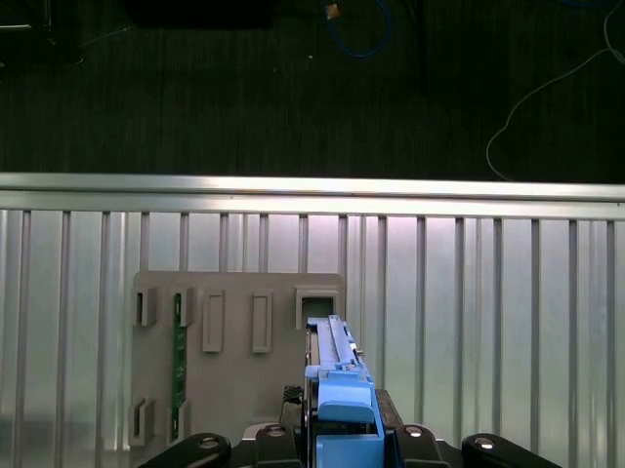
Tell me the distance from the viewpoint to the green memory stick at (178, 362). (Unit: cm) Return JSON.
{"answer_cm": 35.6}
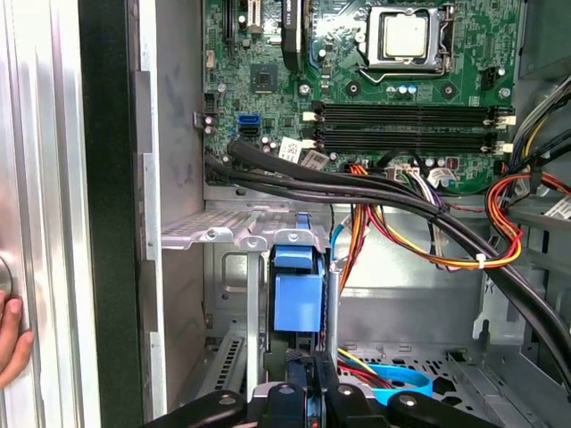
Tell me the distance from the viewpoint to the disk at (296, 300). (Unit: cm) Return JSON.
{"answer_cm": 16.1}
